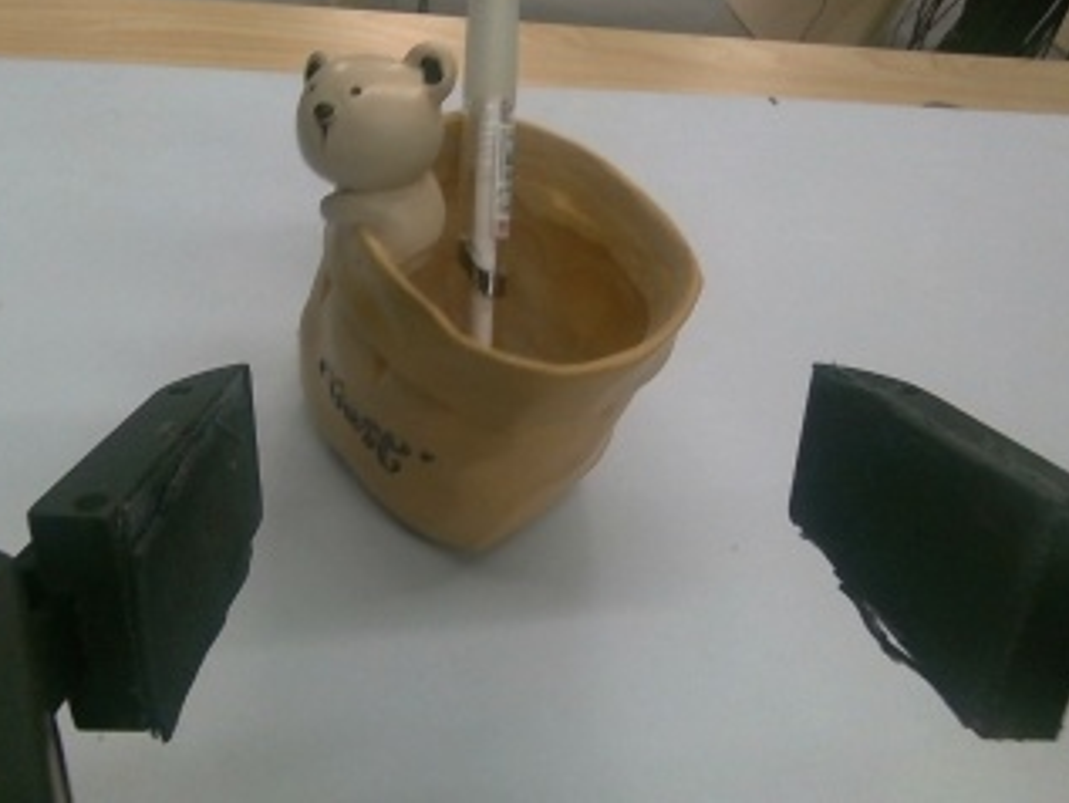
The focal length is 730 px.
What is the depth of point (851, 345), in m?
0.26
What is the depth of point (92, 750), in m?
0.15
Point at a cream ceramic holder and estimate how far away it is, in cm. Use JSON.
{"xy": [463, 423], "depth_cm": 14.4}
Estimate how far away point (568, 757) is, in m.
0.16
